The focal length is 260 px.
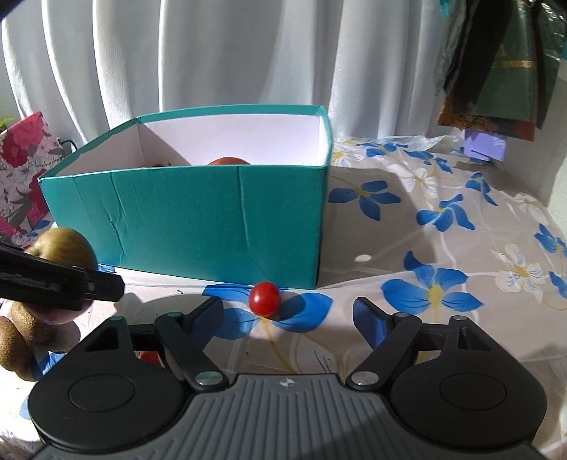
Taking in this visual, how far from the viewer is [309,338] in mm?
185

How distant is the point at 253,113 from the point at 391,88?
1.056ft

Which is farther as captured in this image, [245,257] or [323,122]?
[323,122]

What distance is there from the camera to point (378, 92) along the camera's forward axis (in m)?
0.460

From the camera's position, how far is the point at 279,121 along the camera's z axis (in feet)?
1.071

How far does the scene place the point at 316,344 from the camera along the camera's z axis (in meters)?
0.181

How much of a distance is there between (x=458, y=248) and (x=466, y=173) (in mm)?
270

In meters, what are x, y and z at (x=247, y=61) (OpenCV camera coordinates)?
(-0.076, -0.340, 0.420)

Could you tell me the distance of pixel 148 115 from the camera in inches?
13.00

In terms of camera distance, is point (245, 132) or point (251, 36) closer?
point (245, 132)

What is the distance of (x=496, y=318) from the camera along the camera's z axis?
0.601 feet

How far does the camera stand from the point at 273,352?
0.176 metres

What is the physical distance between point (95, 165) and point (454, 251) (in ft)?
1.476

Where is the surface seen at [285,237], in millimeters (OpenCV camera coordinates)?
(-1, -1, 187)

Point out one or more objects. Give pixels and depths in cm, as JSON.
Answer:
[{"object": "loose cherry tomato", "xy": [264, 298], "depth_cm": 19.2}, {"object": "blue-flowered cloth", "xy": [443, 248], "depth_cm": 25.9}, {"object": "teal box", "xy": [198, 219], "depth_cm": 18.4}, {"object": "fruit", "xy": [67, 248], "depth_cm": 12.7}]

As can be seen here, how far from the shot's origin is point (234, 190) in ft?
0.545

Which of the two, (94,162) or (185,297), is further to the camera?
(94,162)

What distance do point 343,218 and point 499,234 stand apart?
9.02 inches
